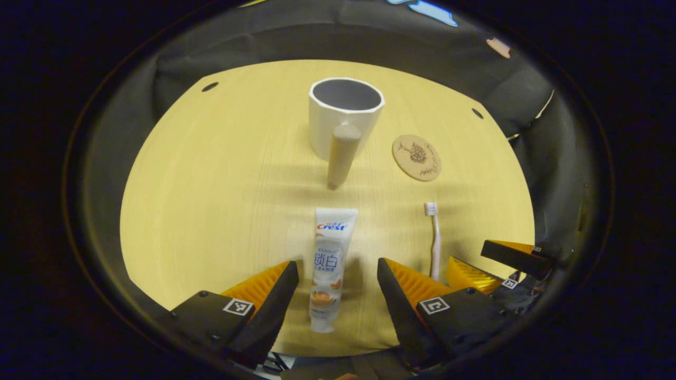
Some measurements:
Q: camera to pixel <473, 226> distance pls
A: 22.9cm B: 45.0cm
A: A
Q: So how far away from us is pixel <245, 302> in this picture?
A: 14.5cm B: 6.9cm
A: B
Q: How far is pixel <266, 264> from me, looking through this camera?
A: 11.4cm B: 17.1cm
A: B
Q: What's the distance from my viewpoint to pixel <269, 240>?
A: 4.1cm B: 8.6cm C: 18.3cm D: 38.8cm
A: C
